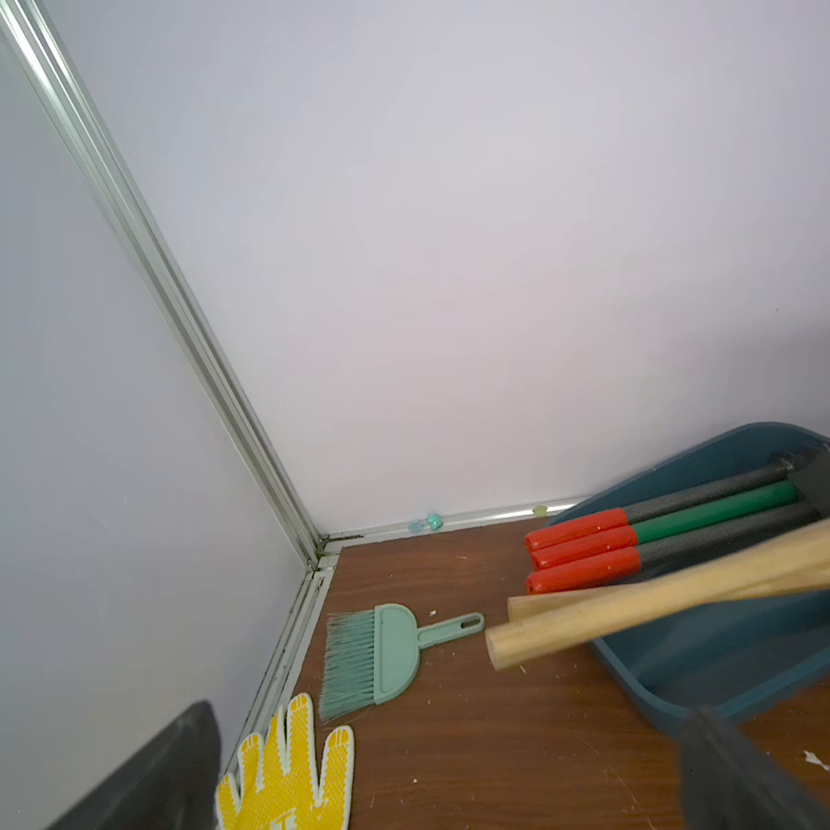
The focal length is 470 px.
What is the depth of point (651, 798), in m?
0.365
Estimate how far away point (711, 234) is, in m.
0.473
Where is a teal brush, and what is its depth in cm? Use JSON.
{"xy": [374, 641], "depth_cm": 54.1}
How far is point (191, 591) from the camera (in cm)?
50.5
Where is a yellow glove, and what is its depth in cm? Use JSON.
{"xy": [282, 802], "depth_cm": 43.0}
